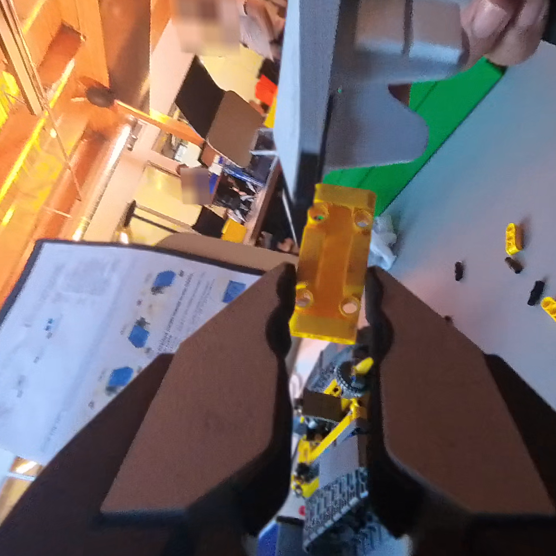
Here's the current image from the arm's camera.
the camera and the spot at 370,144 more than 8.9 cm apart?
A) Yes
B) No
A) Yes
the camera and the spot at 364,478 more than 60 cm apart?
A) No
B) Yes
A) No
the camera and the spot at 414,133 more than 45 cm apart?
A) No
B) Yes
A) No
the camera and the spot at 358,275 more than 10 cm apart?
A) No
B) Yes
B) Yes
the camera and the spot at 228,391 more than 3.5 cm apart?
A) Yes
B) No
A) Yes
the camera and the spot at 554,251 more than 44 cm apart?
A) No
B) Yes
A) No
